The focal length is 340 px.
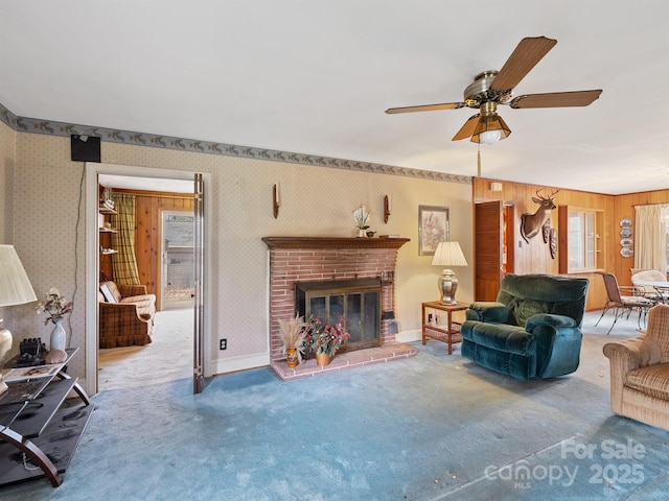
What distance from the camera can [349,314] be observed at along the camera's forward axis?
3996 mm

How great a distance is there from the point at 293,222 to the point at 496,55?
2555mm

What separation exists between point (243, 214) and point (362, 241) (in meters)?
1.41

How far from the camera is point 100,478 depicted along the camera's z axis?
6.31 ft

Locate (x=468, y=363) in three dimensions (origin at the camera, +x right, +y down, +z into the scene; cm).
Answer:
(150, 126, 373)

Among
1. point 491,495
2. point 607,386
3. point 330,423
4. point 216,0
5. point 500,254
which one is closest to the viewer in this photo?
point 216,0

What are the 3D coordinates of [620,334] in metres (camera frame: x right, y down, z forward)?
(4.19, 1.23, 4.91)

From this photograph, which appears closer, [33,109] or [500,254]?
[33,109]

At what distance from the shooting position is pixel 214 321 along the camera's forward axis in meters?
3.49

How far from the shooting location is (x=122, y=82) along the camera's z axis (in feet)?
7.33

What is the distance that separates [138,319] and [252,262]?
200 centimetres

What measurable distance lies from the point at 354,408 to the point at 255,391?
0.95 metres

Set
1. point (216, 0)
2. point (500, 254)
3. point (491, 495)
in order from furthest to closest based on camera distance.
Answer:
point (500, 254) → point (491, 495) → point (216, 0)

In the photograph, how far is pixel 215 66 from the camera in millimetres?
2037

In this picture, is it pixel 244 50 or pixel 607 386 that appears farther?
pixel 607 386

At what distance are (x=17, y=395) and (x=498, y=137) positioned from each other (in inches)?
128

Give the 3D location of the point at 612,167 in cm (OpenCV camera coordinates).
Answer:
(377, -113, 455)

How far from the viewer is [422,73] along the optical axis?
2.11 meters

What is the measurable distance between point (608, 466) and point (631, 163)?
4.00 meters

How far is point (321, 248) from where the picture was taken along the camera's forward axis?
3.93m

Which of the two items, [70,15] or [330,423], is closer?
[70,15]

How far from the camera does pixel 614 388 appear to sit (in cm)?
256

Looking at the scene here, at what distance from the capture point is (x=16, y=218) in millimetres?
2773
